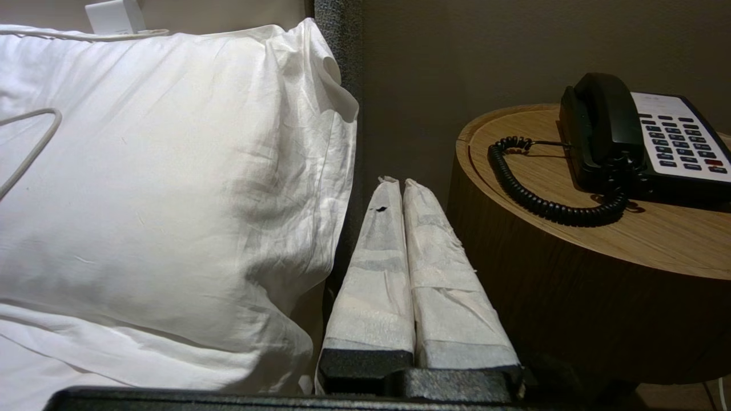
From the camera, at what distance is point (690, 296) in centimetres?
31.3

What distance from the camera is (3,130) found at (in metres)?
0.340

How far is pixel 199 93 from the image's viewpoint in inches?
14.46

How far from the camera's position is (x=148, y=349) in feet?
0.853

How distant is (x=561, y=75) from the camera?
0.683m

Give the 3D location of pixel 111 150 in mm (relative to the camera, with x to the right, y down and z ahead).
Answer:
(-217, -51, 311)

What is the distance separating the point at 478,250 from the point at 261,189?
0.255 meters

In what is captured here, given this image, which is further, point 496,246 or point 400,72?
point 400,72

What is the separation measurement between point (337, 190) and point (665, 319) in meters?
0.339

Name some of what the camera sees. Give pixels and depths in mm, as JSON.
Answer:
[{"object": "white pillow", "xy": [171, 189], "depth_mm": 289}, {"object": "round wooden worktop", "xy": [657, 240], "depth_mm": 345}]

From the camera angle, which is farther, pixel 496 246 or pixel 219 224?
pixel 496 246

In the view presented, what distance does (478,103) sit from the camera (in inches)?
28.80

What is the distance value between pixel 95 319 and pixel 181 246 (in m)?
0.082

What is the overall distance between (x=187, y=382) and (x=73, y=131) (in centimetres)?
24.9

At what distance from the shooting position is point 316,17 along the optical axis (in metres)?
0.447

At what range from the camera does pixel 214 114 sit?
0.350 metres

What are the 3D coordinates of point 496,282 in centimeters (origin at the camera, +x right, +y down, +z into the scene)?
(14.5, 8.0, 42.0)

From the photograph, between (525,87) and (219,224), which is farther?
(525,87)
